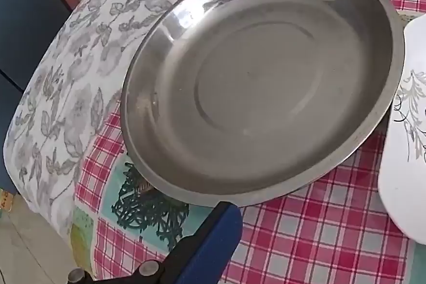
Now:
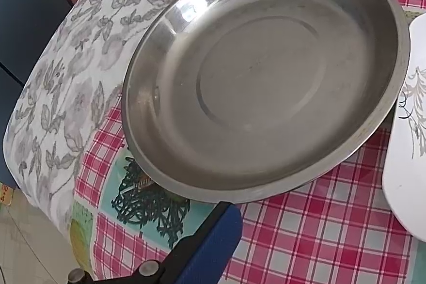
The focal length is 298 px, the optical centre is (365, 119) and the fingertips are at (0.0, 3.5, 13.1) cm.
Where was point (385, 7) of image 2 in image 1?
[380, 11]
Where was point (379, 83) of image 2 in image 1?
[375, 86]
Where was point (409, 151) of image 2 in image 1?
[405, 154]
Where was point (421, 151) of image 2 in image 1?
[417, 154]
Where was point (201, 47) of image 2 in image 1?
[199, 52]
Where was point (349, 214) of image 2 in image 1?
[346, 217]
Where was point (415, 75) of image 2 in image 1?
[410, 78]
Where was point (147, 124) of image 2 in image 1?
[146, 130]
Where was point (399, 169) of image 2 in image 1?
[395, 172]
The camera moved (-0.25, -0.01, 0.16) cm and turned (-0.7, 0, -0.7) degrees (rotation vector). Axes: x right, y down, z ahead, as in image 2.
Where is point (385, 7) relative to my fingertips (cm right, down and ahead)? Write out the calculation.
In image 1: (380, 11)
Lens distortion: small
With the camera's turn undone = (380, 11) rotated by (0.7, 0, 0.7) degrees = (381, 7)
Shift in x = 381 - 385 = -4 px, too small to triangulate
Depth by eye ≈ 21.5 cm
Right of the camera ≈ 1.5 cm
Down from the camera ≈ -8.5 cm
From the fingertips = (right, down, depth) - fingertips = (1.5, -8.5, 21.5) - (0.0, 3.5, 13.1) = (1.5, -12.0, 8.4) cm
Is that point where the fingertips would close? no
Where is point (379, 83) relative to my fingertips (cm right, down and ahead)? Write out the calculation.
In image 1: (375, 86)
Lens distortion: small
With the camera's turn undone = (375, 86) rotated by (0.7, 0, 0.7) degrees = (375, 82)
Shift in x = 375 - 379 = -4 px, too small to triangulate
Depth by eye ≈ 19.8 cm
Right of the camera = (x - centre x) × depth / focal length = (379 - 365) × 19.8 / 298 = 0.9 cm
Down from the camera = (y - centre y) × depth / focal length = (83 - 119) × 19.8 / 298 = -2.4 cm
From the fingertips = (right, down, depth) - fingertips = (0.9, -2.4, 19.8) - (0.0, 3.5, 13.1) = (0.9, -5.9, 6.7) cm
Is that point where the fingertips would close? no
